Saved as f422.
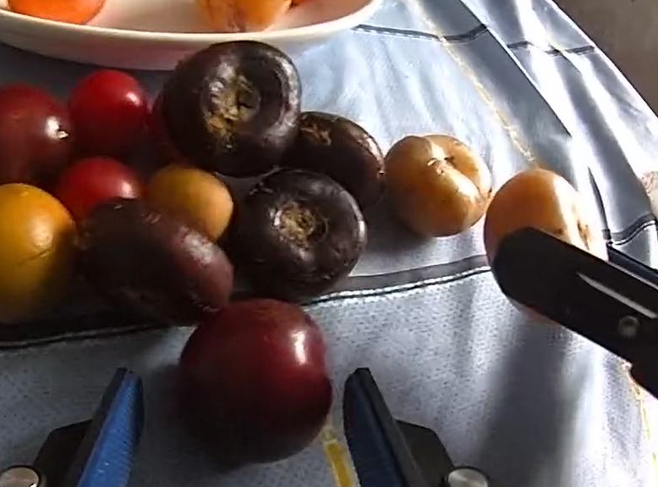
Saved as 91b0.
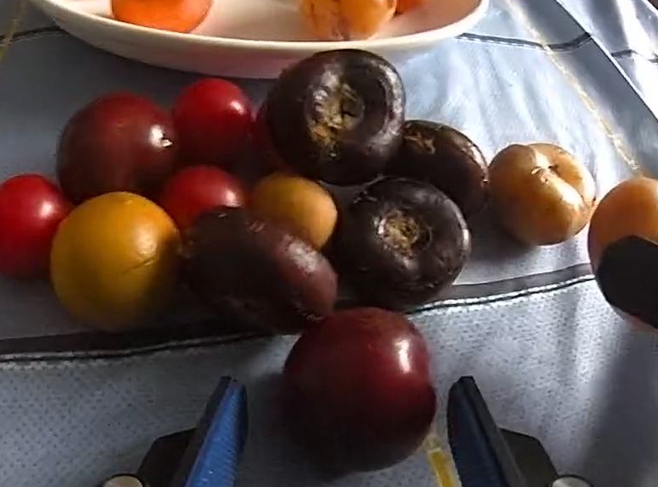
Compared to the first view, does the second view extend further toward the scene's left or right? left
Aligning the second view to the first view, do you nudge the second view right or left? left
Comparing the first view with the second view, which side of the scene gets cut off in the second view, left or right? right
